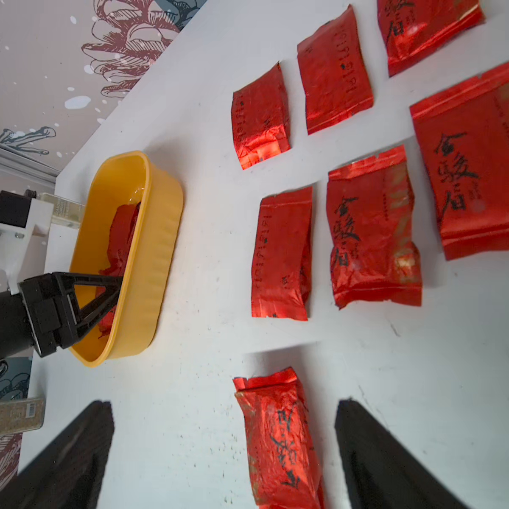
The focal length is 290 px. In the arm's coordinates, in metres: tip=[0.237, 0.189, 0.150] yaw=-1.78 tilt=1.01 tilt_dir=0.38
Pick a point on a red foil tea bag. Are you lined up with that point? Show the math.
Red foil tea bag: pixel (501, 197)
Where the gripper would land, going straight down: (361, 383)
Error right in the image: about 0.092 m
Error up in the image: about 0.095 m
Image right, in the arm's axes = (cos(yaw), sin(yaw)) = (cos(-1.78), sin(-1.78)) = (-0.208, -0.978)
Image up, in the arm's axes = (-sin(yaw), cos(yaw)) = (0.978, -0.208)
Move = error right * image right + error up * image up = 0.092 * (-0.208, -0.978) + 0.095 * (0.978, -0.208) = (0.074, -0.110) m
Target = tip + move = (0.237, 0.189) + (0.074, -0.110) = (0.311, 0.079) m
Length of the move = sqrt(0.074^2 + (-0.110)^2) = 0.133 m
Lined up (within 0.02 m)? 0.133 >= 0.02, so no
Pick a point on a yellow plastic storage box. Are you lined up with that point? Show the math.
Yellow plastic storage box: pixel (128, 181)
Where the gripper would land, going straight down: (361, 383)
Error right in the image: about -0.290 m
Error up in the image: about 0.249 m
Image right, in the arm's axes = (cos(yaw), sin(yaw)) = (cos(-1.78), sin(-1.78)) = (-0.208, -0.978)
Image up, in the arm's axes = (-sin(yaw), cos(yaw)) = (0.978, -0.208)
Move = error right * image right + error up * image up = -0.290 * (-0.208, -0.978) + 0.249 * (0.978, -0.208) = (0.304, 0.232) m
Target = tip + move = (0.237, 0.189) + (0.304, 0.232) = (0.541, 0.421) m
Length of the move = sqrt(0.304^2 + 0.232^2) = 0.382 m
Lined up (within 0.02 m)? 0.382 >= 0.02, so no
